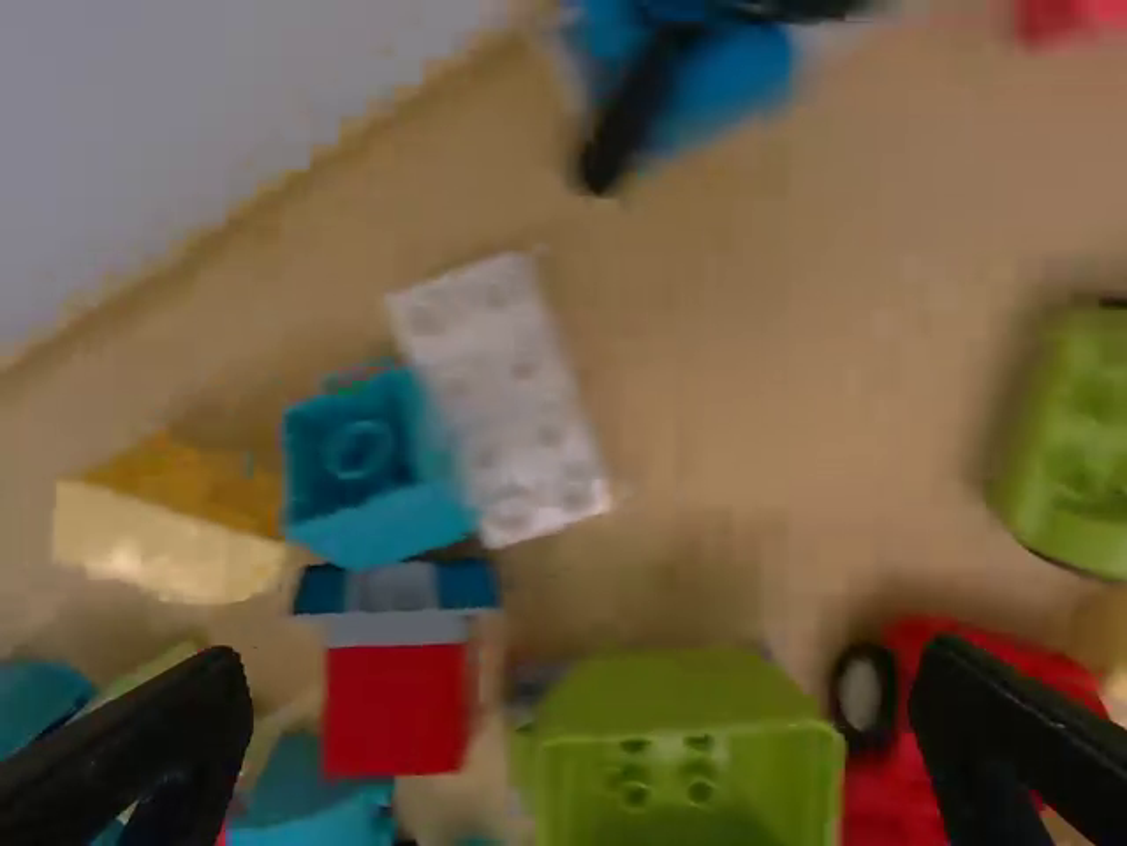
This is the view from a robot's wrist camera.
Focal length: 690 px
For my lab report, what is the width of the blue block at 374,492?
4 cm
Say the depth of the blue block at 374,492.
1) 10 cm
2) 15 cm
3) 7 cm
4) 21 cm
2)
